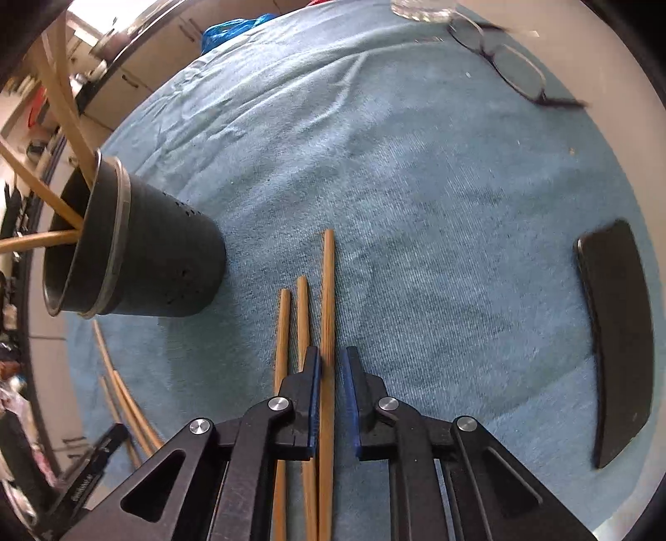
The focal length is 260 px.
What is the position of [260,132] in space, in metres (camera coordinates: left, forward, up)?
(0.050, 0.161, 0.115)

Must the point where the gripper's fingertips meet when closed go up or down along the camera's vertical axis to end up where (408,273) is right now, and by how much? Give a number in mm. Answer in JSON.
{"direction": "up", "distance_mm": 44}

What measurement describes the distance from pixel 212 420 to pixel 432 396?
0.14 metres

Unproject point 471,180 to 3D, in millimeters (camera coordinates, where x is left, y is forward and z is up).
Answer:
(-81, 119, 60)

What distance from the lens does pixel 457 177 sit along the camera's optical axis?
121mm

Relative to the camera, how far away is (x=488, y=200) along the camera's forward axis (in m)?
0.12

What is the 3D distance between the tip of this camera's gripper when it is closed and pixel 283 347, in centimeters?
2.6

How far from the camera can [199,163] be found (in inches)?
6.91

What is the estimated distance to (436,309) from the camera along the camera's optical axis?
0.12m

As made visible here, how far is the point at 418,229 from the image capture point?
125mm

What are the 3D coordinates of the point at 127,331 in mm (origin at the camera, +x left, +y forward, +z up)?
(183, 178, -40)

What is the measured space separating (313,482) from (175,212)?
169 mm

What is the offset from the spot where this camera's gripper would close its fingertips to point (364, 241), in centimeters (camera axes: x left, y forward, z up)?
(-1.8, 0.2, 6.1)

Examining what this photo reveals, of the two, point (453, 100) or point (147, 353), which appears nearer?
point (453, 100)

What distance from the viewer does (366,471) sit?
0.377ft

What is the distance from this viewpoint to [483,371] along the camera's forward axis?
10.7 centimetres

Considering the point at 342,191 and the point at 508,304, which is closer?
the point at 508,304

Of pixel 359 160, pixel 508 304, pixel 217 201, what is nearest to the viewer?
pixel 508 304

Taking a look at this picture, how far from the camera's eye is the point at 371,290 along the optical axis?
128mm

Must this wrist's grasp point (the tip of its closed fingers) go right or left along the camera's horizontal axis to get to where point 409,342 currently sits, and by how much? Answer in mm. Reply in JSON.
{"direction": "right", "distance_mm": 39}

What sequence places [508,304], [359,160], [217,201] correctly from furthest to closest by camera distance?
[217,201]
[359,160]
[508,304]

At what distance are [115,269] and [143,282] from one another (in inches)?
0.79

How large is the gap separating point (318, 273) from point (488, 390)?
11.0 centimetres

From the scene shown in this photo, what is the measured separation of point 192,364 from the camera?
153 millimetres

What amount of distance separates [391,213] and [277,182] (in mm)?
74

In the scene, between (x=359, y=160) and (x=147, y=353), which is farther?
(x=147, y=353)

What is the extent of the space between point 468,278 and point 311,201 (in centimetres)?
9.6
